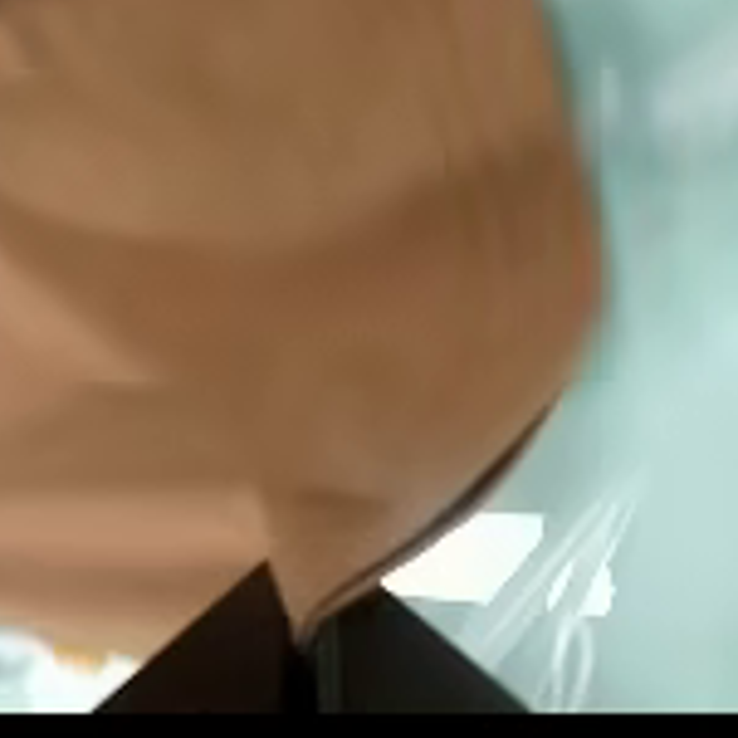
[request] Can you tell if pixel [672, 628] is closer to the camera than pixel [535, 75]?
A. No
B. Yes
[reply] A. No
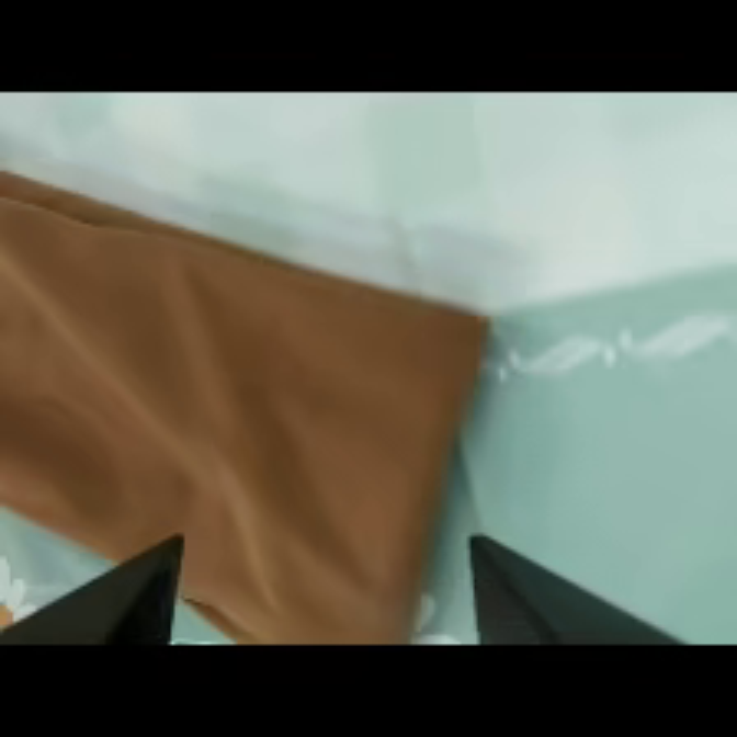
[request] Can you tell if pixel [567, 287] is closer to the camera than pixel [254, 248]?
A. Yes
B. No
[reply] A. Yes
